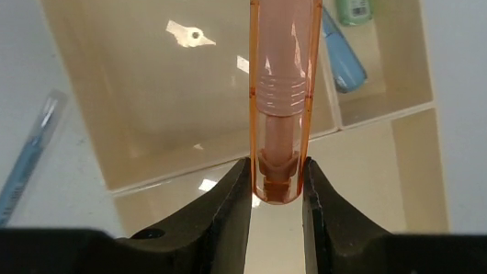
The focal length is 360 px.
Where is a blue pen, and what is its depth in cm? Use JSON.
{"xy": [45, 127], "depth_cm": 25.9}
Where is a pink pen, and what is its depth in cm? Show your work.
Location: (286, 9)
Opposite edges: (250, 92), (312, 94)
Apparent size = sqrt((312 - 250)^2 + (94 - 92)^2) = 62 px
True size ≈ 2.4 cm
Distance = focal length * true size / apparent size = 360 * 2.4 / 62 = 13.9 cm
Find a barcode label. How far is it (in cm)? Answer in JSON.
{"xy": [359, 5], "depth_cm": 28.4}
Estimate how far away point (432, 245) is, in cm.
3.4
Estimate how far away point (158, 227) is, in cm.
7.7
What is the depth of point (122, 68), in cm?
26.3
